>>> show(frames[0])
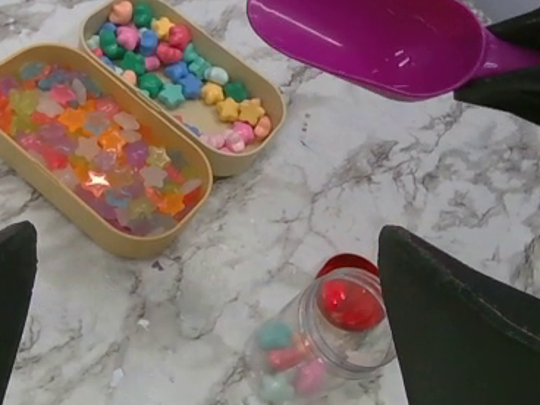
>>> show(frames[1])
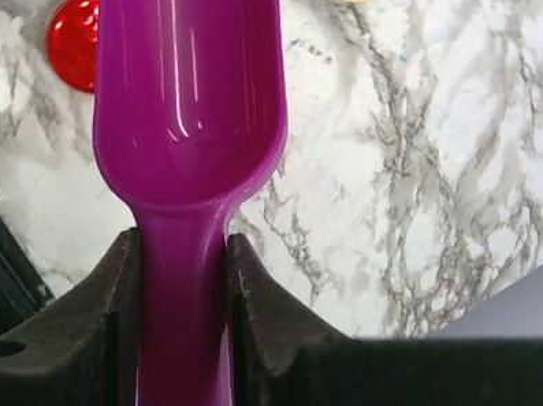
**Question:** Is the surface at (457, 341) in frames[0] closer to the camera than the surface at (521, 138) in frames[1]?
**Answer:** yep

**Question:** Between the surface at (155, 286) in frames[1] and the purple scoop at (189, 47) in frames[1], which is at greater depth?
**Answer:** the purple scoop at (189, 47) in frames[1]

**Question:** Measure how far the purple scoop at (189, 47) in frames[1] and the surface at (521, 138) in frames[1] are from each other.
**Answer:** approx. 49 cm

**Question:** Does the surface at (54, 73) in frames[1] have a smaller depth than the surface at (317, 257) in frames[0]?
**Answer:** yep

